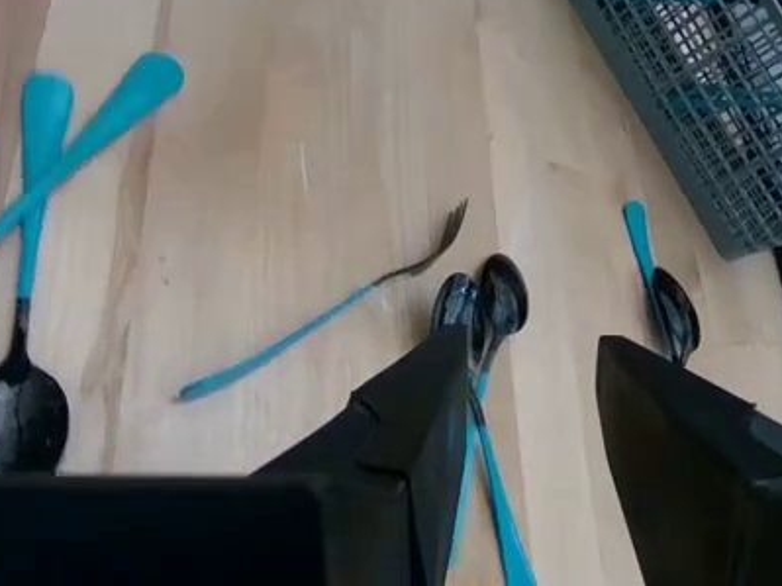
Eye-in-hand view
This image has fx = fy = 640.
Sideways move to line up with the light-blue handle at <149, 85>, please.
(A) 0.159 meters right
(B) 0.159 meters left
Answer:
B
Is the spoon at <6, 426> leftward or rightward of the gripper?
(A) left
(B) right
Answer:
A
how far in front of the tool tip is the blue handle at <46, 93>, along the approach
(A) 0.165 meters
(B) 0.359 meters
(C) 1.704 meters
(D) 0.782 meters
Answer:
A
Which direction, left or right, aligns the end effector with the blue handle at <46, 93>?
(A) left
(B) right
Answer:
A
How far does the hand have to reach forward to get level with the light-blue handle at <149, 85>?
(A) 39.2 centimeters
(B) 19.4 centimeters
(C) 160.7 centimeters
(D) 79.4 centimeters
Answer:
B
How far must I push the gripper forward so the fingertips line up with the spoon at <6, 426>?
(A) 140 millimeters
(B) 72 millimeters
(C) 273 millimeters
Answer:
B
